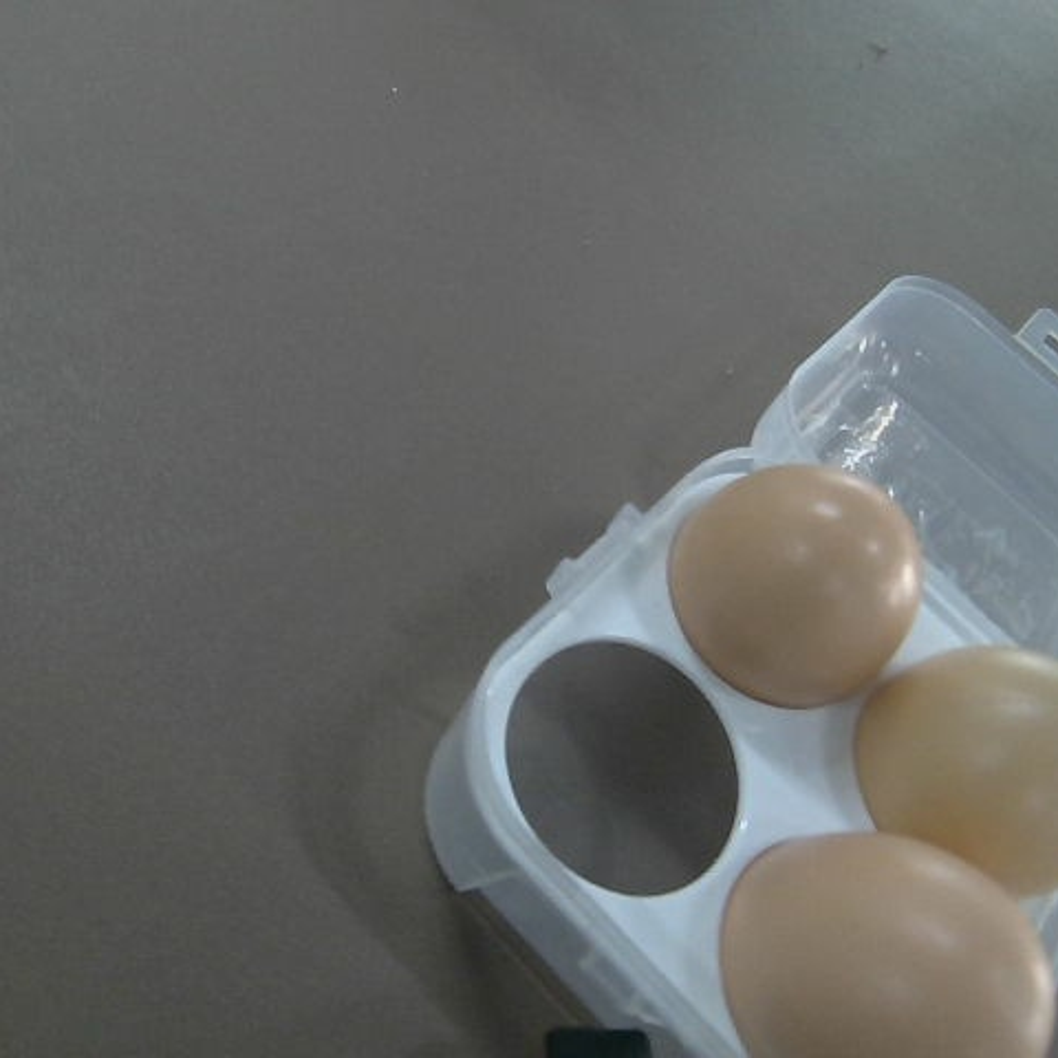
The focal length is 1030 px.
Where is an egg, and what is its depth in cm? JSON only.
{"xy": [869, 946], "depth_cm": 14.2}
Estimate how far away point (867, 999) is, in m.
0.139
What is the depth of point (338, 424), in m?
0.218
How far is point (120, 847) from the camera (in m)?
0.164
